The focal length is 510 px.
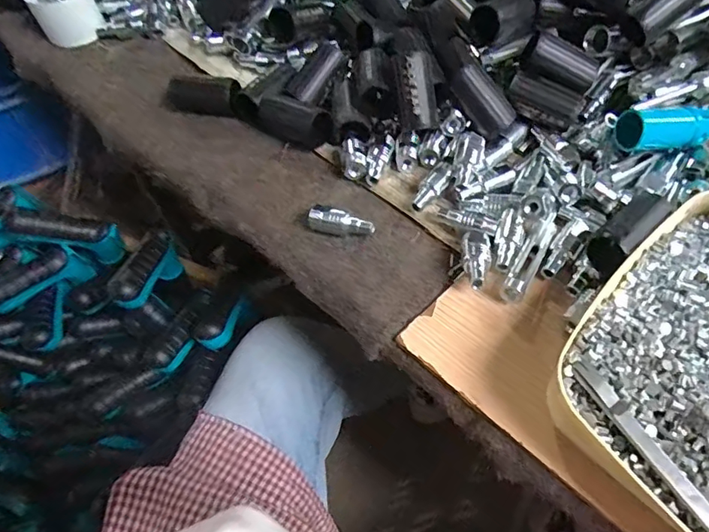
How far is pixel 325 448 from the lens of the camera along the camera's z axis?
0.552 metres

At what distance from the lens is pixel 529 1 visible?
1.539ft

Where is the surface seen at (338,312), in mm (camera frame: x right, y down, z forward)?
(-12, 39, 423)

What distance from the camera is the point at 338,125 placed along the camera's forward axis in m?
0.494

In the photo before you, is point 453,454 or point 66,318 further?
point 453,454

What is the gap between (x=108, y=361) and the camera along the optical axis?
72.9cm

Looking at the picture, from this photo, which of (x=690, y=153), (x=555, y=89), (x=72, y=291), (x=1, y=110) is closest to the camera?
(x=690, y=153)

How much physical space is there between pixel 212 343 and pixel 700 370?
484 mm

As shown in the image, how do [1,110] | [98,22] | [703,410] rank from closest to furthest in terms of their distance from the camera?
[703,410], [98,22], [1,110]

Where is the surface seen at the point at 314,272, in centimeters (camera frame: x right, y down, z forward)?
(-3.2, 0.6, 43.5)

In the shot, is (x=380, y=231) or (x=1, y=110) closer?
(x=380, y=231)

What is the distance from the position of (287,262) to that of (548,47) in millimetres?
290

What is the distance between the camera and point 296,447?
1.729 feet

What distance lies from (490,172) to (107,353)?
56.7 cm

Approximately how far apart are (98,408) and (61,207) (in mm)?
336

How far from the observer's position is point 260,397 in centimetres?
53.8

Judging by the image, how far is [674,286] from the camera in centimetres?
31.5

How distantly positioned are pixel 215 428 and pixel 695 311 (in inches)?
16.48

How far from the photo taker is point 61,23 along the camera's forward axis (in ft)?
2.027

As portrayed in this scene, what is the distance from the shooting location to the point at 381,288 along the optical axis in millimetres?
411

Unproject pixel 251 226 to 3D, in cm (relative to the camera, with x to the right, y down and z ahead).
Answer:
(-9.0, -3.4, 48.0)

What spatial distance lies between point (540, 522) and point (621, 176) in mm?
647
